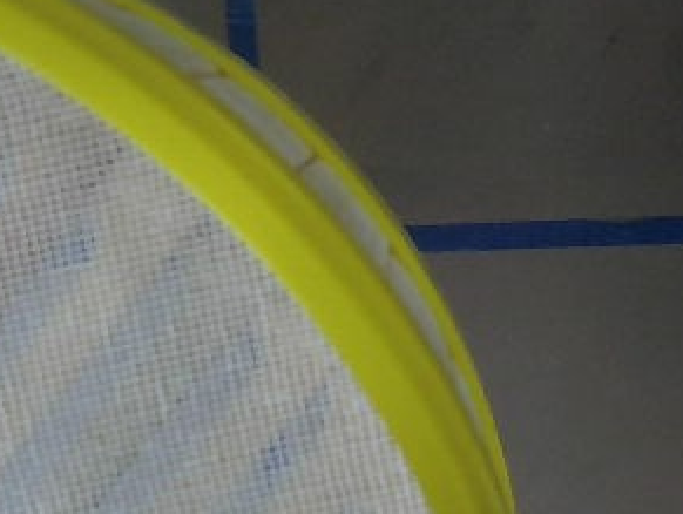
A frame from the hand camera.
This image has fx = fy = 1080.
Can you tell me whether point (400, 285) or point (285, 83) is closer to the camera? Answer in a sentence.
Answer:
Pretty sure it's point (400, 285).
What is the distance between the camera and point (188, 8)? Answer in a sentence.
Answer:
That's 369 millimetres.
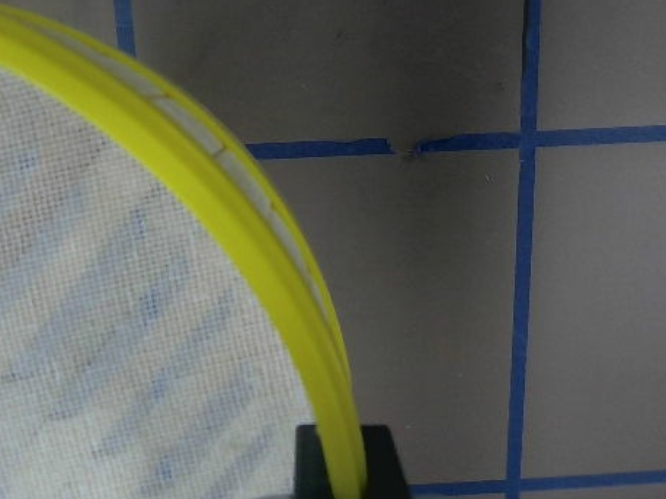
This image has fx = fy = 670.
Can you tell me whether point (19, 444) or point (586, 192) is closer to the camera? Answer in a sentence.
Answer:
Pretty sure it's point (19, 444).
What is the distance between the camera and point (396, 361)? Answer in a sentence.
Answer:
That's 449 millimetres.
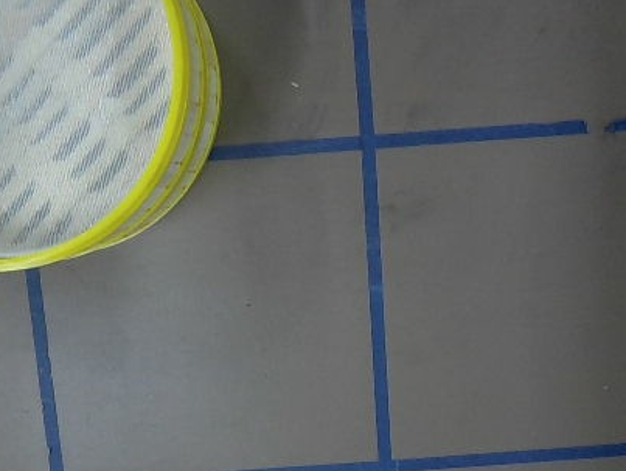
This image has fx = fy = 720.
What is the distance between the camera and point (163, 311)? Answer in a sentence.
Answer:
That's 519 millimetres.
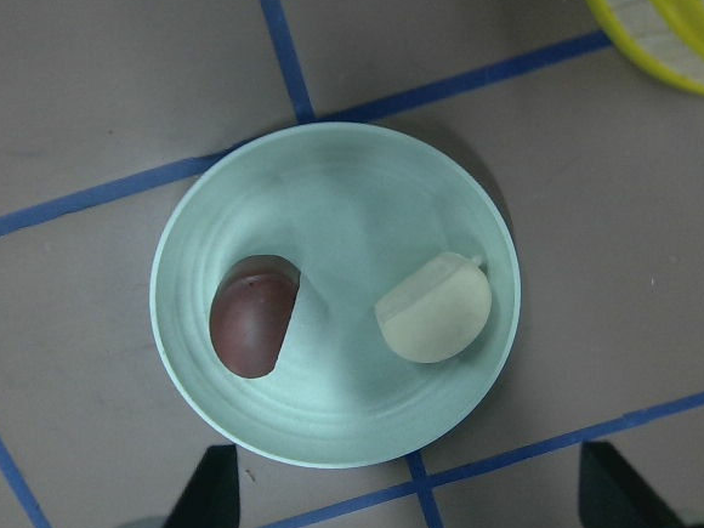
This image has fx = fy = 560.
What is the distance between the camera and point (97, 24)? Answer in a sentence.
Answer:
That's 279 millimetres.
